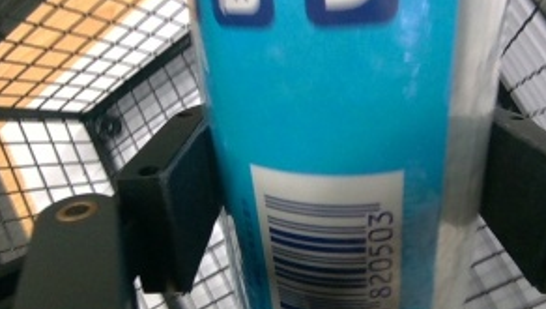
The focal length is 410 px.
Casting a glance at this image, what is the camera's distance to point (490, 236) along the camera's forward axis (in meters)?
0.17

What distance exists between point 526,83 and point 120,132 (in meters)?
0.21

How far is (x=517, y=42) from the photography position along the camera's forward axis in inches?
6.48

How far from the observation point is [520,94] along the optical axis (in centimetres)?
16.5

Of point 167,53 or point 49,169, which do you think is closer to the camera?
point 167,53

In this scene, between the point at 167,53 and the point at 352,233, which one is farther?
the point at 167,53

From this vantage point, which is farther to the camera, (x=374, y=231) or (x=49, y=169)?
(x=49, y=169)

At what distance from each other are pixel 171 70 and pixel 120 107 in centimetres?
3.9

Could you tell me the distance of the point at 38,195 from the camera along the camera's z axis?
0.26 meters

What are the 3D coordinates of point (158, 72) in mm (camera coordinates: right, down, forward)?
(-63, -46, 231)

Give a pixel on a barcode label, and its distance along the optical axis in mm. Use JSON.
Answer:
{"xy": [335, 253], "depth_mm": 70}

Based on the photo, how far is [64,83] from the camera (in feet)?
0.79

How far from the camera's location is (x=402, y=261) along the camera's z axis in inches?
2.76

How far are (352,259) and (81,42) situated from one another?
0.724 feet

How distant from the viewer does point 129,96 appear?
0.24m

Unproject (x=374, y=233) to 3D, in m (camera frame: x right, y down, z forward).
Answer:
(0.017, 0.013, 0.068)

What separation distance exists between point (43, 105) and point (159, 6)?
8.9 centimetres

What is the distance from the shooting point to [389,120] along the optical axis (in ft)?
0.20
